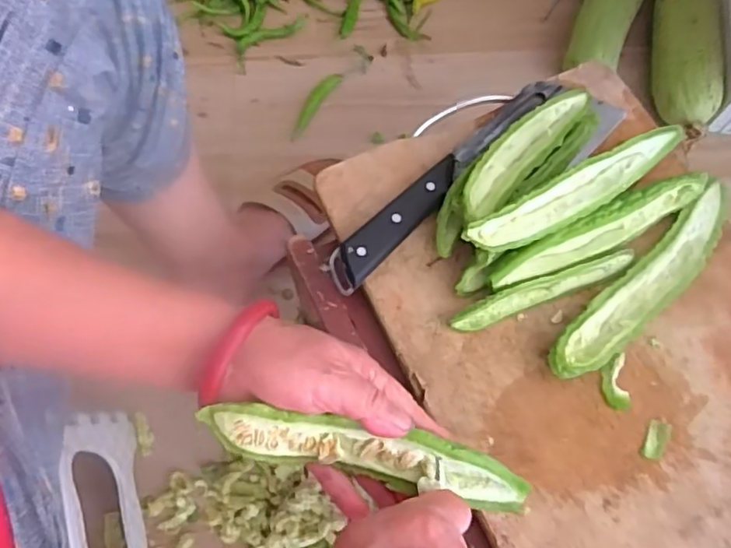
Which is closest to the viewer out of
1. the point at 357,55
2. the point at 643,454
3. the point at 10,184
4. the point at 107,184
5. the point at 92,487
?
the point at 10,184

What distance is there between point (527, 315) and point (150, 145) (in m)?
0.313

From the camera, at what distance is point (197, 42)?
843 mm

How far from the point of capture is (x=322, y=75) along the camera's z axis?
82.2 cm

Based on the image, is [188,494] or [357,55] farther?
[357,55]

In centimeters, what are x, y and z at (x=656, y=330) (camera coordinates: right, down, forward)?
(22.1, 4.3, 45.5)

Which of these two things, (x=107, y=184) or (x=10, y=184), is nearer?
(x=10, y=184)

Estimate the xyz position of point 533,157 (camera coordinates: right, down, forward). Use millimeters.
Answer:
(132, -92, 473)

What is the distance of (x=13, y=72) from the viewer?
0.344 meters

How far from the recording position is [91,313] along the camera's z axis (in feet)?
1.059

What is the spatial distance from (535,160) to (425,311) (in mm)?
147

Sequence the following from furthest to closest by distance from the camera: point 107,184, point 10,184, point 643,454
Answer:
point 107,184 > point 643,454 > point 10,184

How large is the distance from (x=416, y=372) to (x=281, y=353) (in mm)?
155

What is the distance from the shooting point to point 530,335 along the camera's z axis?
457 mm

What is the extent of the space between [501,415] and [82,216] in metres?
0.325

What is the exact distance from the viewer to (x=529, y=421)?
16.98 inches

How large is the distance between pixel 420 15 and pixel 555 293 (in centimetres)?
56.0

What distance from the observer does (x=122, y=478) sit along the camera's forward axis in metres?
0.593

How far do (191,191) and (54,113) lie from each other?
0.218 metres

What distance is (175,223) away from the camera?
0.561m

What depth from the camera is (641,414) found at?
431mm

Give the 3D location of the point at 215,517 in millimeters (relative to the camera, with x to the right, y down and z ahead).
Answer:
(-154, 250, 617)

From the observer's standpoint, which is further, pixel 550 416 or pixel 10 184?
pixel 550 416
